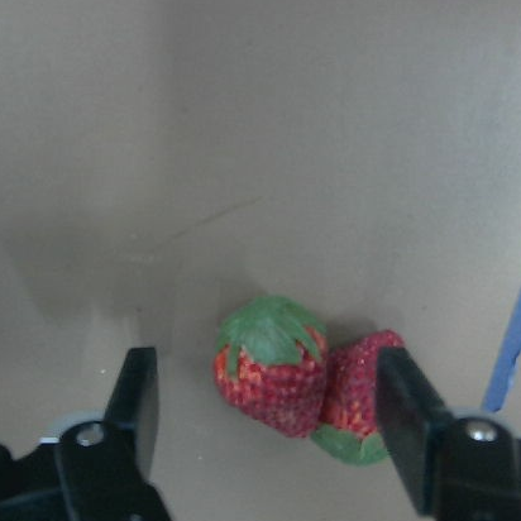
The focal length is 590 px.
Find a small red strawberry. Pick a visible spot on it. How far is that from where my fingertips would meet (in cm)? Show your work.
Where the fingertips would meet: at (267, 378), depth ≈ 15.9 cm
Small red strawberry: at (269, 368), depth ≈ 14.5 cm
Ahead = object depth − fingertip depth = 14.5 − 15.9 = -1.4 cm
Right of the fingertips ≈ 0.0 cm
Down from the fingertips ≈ -0.6 cm
Total distance = √(ahead² + right² + down²) = √((-1.4)² + 0.0² + (-0.6)²) = 1.5 cm
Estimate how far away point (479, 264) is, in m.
0.182
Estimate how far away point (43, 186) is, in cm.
13.4
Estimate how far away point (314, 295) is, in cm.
17.0
